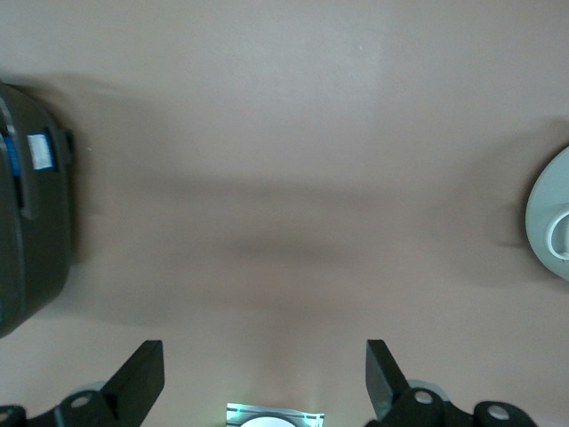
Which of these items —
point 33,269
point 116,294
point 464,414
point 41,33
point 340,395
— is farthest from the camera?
point 340,395

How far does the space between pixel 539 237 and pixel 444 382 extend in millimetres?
326

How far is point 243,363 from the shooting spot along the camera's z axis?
25.43 inches

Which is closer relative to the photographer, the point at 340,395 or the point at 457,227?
the point at 457,227

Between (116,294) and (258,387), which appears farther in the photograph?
(258,387)

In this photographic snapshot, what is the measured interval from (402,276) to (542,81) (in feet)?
1.172

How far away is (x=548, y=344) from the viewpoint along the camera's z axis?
618 mm

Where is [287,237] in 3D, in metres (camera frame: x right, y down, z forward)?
(0.001, 0.034, 0.574)

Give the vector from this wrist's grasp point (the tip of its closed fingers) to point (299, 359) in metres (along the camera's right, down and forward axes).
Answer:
(0.033, 0.203, 0.476)

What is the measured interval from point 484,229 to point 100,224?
63.8cm

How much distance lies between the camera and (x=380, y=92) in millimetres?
507

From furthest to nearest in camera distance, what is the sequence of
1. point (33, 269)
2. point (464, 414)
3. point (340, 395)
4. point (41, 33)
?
point (340, 395)
point (41, 33)
point (33, 269)
point (464, 414)

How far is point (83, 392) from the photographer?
0.108 meters

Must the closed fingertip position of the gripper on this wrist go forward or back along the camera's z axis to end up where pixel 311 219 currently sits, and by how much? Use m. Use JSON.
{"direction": "forward", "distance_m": 0.399}

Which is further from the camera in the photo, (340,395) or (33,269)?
(340,395)

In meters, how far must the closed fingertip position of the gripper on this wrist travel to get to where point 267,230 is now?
0.410

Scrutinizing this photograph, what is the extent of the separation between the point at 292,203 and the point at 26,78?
44.5 centimetres

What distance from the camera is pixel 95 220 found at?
57.5cm

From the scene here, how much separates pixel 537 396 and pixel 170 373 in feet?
2.299

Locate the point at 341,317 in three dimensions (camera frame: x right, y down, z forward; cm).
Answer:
(9.7, 17.7, 61.2)

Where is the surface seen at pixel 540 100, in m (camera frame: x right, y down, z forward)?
(0.374, -0.173, 0.503)

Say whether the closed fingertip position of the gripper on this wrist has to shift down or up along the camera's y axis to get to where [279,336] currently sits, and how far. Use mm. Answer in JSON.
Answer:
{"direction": "down", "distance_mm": 155}

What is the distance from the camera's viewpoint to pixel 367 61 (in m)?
0.495

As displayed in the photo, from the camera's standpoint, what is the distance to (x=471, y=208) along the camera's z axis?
0.551m

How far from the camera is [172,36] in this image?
0.493 metres

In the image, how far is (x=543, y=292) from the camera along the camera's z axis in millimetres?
590

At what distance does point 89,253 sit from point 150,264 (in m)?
0.108
